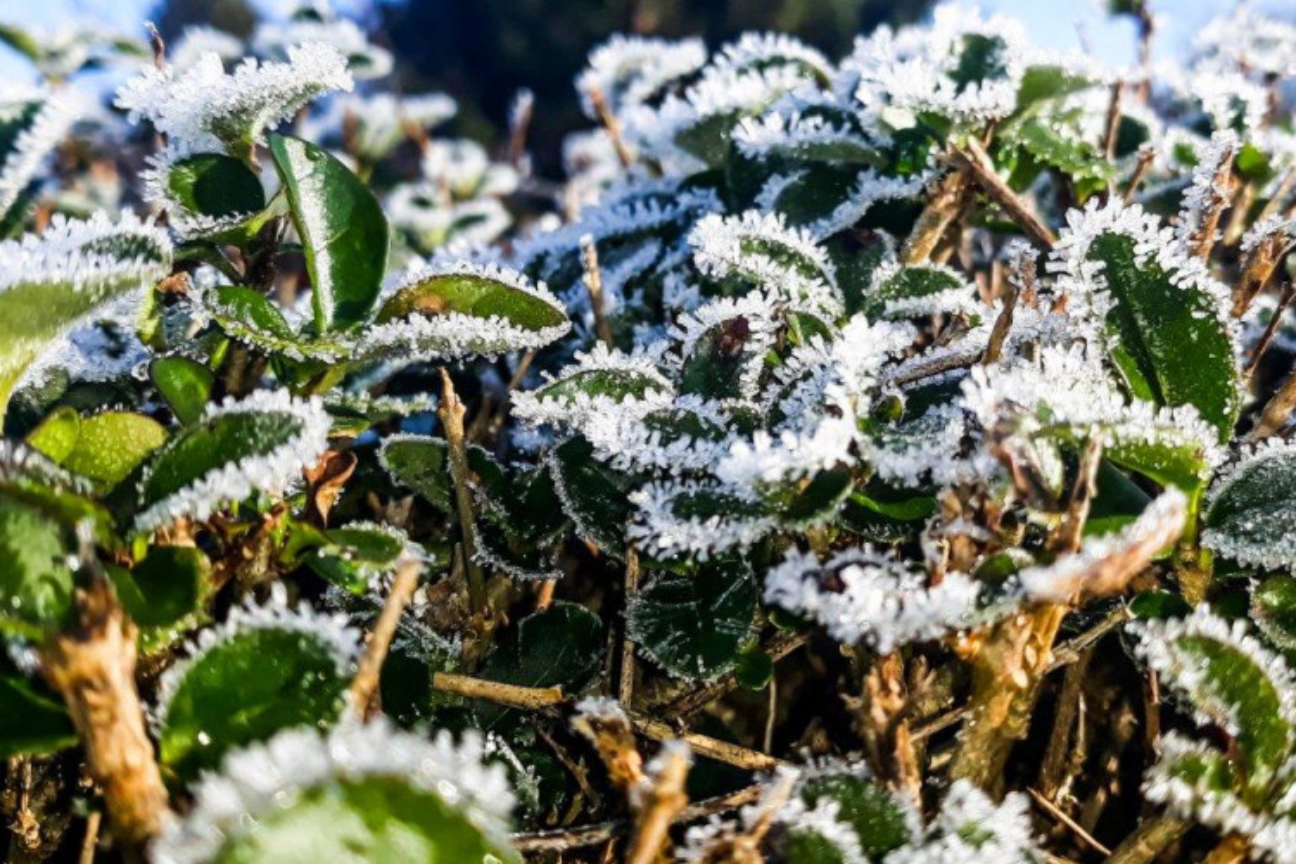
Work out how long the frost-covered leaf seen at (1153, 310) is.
0.030 m

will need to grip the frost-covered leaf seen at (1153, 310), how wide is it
0.014 m

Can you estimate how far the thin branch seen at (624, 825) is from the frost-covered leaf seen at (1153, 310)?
0.085 m

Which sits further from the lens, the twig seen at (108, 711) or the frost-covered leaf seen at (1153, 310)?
The frost-covered leaf

